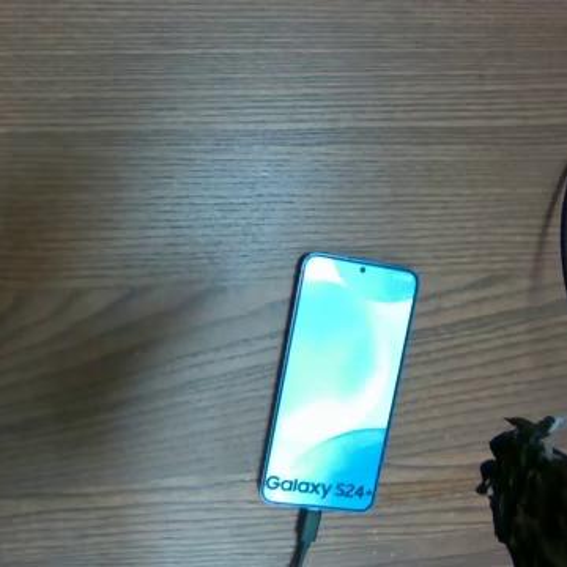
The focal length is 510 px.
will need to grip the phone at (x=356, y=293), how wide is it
74mm

